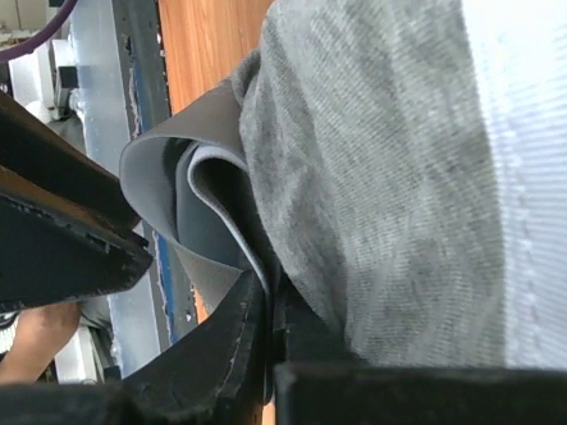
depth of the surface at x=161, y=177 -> In camera coordinates, the surface at x=161, y=177 has a depth of 13.8 centimetres.
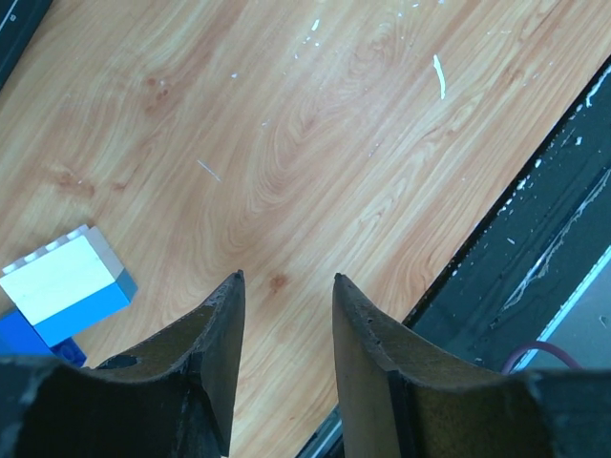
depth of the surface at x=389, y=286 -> In camera coordinates, the surface at x=389, y=286 has a depth of 36.1 centimetres.
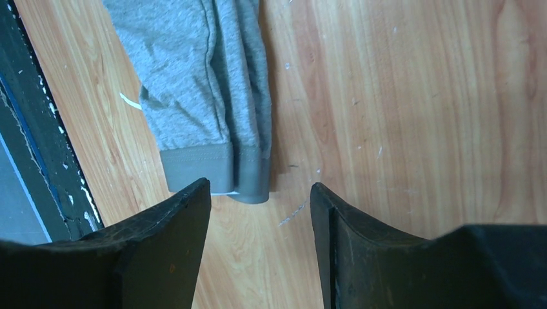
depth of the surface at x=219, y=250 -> In camera coordinates, the surface at x=219, y=250 has a depth of 24.3 centimetres.
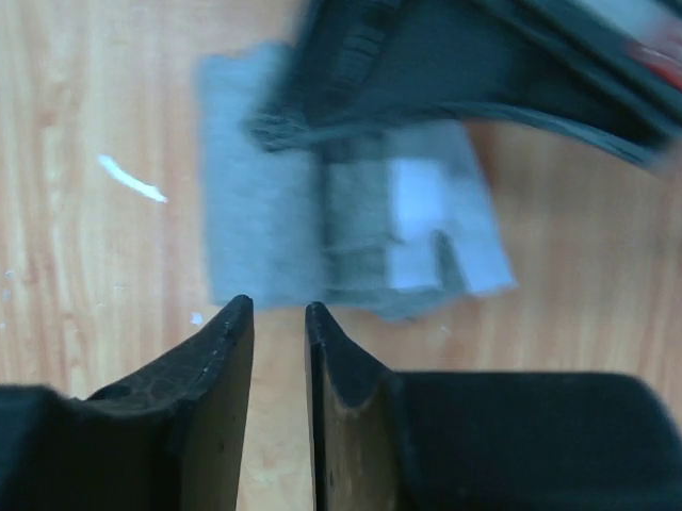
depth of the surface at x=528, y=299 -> In camera coordinates, the surface at x=528, y=299 has a depth of 22.5 centimetres.
